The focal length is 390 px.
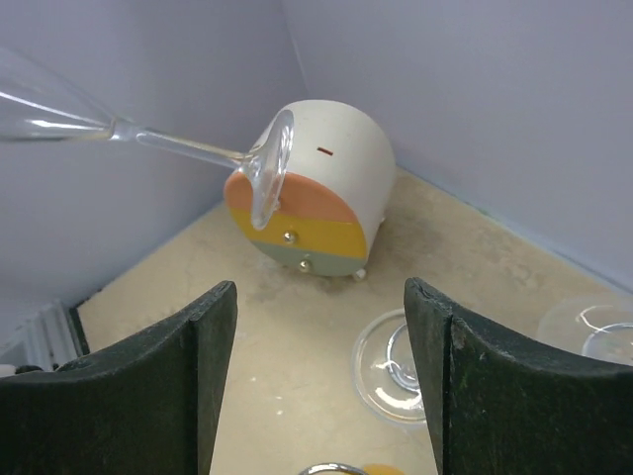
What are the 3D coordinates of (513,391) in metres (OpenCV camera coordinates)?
(0.033, 0.025, 0.066)

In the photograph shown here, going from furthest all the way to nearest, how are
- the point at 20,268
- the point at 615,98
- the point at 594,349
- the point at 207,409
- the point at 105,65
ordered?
the point at 20,268, the point at 105,65, the point at 594,349, the point at 615,98, the point at 207,409

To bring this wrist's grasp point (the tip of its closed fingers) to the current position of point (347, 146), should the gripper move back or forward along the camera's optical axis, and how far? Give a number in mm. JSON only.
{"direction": "forward", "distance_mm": 393}

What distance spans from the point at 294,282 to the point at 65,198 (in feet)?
1.533

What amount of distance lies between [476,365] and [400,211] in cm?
68.0

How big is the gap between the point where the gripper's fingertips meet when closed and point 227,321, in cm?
3.7

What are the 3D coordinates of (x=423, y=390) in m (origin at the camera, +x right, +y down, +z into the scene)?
(0.033, 0.048, 0.126)

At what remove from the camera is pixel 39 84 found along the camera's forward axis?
0.621 meters

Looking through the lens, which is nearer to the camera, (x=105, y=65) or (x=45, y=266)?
(x=105, y=65)

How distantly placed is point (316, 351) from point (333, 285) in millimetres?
123

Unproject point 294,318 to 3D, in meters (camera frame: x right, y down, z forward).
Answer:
(-0.049, 0.129, 0.663)

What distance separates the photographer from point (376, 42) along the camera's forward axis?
0.663m

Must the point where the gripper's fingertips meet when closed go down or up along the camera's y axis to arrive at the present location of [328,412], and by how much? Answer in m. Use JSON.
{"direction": "down", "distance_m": 0.226}

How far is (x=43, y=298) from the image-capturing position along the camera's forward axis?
0.807 metres

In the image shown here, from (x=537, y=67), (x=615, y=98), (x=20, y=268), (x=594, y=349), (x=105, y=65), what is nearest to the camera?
(x=615, y=98)

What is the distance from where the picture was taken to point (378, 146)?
58.6cm

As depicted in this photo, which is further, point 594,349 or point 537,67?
point 594,349

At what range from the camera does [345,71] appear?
786 millimetres

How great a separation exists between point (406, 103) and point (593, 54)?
0.325 meters

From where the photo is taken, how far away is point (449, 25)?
527 mm

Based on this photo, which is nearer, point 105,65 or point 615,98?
point 615,98

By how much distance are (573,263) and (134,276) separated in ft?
2.713

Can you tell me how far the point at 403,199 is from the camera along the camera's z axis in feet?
2.510

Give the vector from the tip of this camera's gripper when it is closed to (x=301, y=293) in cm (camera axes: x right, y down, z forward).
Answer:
(-3.8, 7.4, 54.1)

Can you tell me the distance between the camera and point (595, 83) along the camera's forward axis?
1.391 ft

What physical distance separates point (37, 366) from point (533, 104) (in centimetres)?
95.6

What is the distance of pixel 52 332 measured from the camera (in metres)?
0.784
